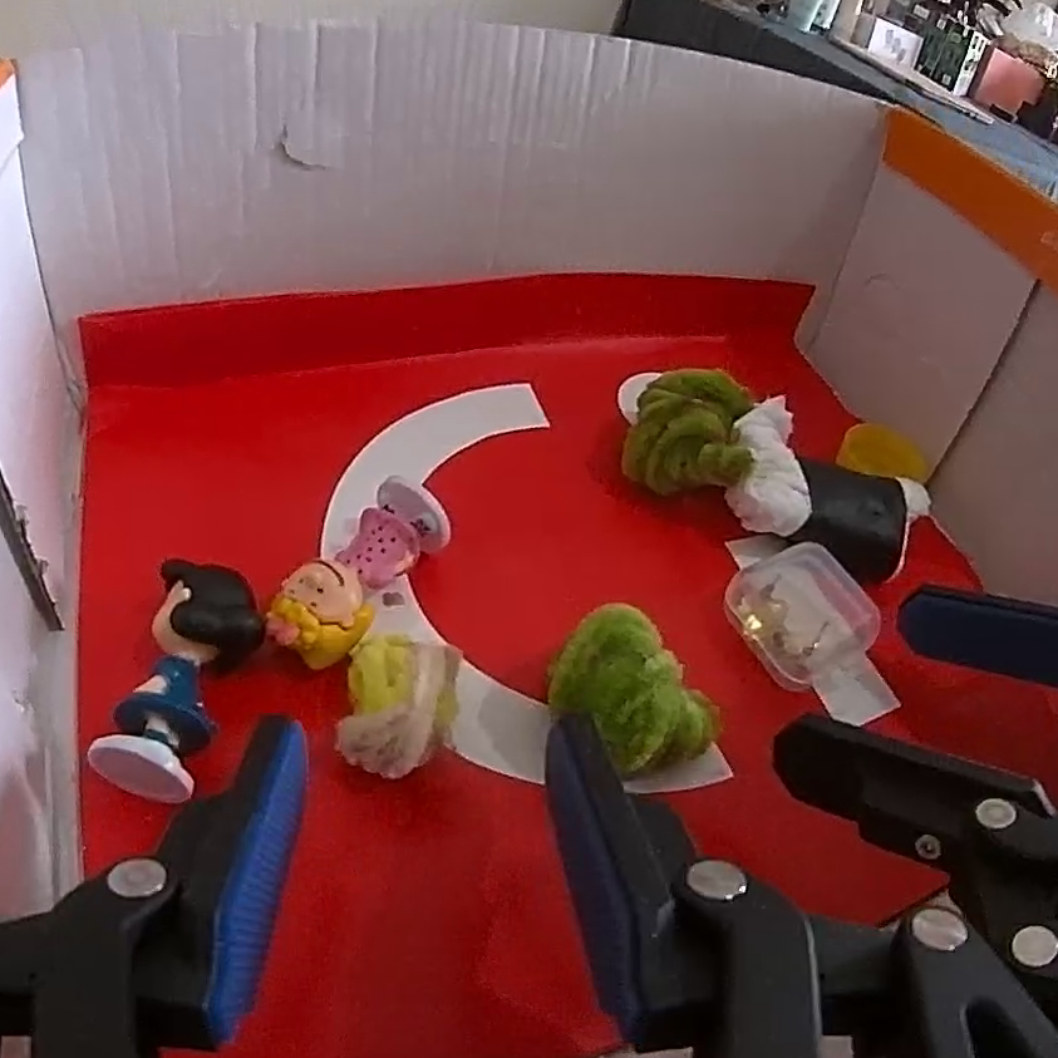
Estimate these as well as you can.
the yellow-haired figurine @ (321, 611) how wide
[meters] 0.020 meters
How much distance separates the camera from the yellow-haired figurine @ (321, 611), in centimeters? 15.8 centimeters
